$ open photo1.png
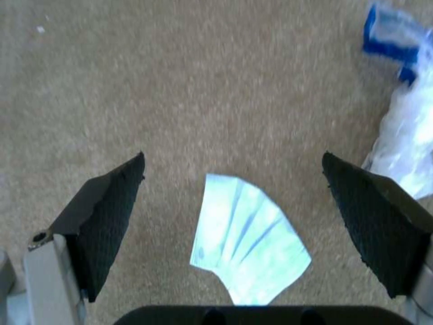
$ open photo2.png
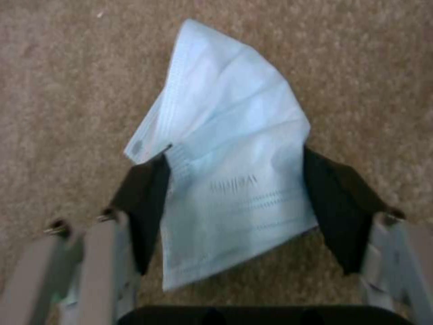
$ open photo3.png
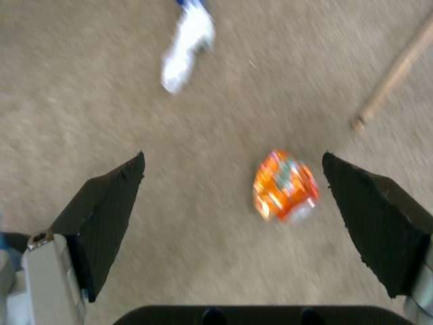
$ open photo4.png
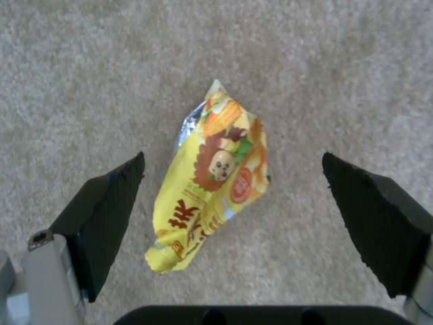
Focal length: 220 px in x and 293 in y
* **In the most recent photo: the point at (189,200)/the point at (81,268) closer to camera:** The point at (81,268)
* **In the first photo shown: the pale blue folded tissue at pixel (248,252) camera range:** 21.6 centimeters
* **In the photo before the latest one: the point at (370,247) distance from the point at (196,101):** 34.9 centimeters
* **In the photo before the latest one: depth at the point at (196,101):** 40.4 centimeters
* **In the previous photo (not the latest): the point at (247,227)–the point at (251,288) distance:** 7.1 centimeters
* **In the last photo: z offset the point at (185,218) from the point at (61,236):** 7.1 centimeters
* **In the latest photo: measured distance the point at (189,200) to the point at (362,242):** 9.3 centimeters
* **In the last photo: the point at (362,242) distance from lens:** 9.2 centimeters
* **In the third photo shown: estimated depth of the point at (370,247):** 8.9 centimeters
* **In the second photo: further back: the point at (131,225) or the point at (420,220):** The point at (420,220)
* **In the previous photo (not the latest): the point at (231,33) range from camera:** 41.4 centimeters
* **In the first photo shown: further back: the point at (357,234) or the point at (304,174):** The point at (304,174)
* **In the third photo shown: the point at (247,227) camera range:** 35.8 centimeters
